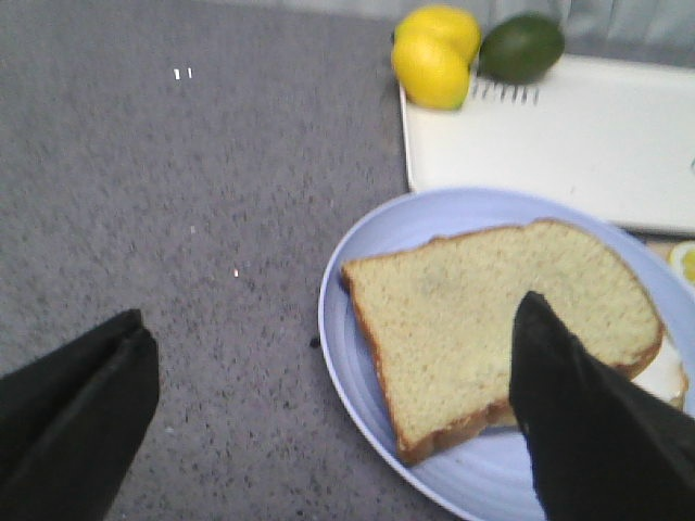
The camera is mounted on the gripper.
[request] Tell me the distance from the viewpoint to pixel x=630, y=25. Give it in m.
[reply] 0.645
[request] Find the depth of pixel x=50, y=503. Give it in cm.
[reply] 7.0
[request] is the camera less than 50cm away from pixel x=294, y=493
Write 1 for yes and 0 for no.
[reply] 1
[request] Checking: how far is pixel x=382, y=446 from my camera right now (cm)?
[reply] 23.4
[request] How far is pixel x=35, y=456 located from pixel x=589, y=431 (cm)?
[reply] 7.7
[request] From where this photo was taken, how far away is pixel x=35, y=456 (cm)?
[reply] 6.7
